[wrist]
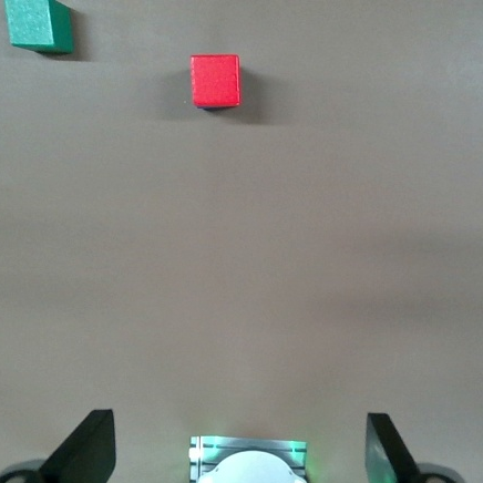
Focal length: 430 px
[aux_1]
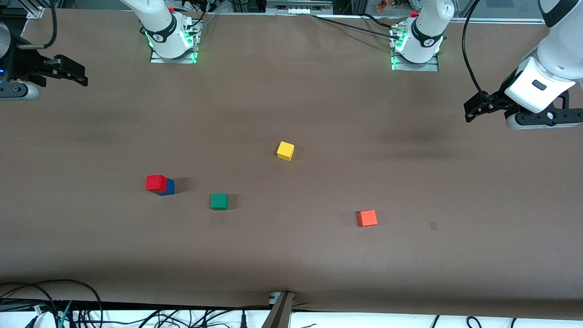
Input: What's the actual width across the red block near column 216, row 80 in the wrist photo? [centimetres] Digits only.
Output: 5.4
